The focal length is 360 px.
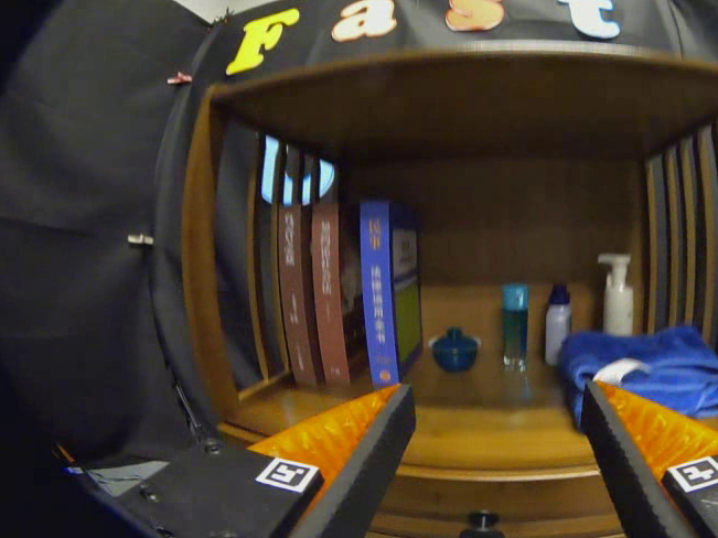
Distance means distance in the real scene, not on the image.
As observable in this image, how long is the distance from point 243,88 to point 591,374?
463 mm

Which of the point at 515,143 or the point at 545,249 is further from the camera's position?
the point at 545,249

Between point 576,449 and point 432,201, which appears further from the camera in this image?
point 432,201

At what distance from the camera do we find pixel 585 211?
1.631 feet

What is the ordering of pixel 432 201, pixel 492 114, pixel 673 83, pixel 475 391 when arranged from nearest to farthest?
pixel 673 83, pixel 492 114, pixel 475 391, pixel 432 201

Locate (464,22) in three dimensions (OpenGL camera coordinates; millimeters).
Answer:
(245, 892, -861)

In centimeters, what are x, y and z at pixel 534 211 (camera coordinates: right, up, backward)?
(28.3, 11.0, -53.3)

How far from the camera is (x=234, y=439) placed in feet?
1.075

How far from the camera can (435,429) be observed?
0.333 meters

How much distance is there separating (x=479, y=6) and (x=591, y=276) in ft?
3.503

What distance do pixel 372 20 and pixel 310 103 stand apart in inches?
39.26

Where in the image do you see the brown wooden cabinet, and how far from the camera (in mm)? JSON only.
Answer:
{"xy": [199, 273], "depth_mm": 343}

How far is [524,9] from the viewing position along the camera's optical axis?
78.5 cm

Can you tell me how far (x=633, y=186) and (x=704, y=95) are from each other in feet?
1.045

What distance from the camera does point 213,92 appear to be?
326mm

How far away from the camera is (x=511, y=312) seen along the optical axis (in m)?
0.456

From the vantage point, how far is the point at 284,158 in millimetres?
486

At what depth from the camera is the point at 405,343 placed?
0.515m
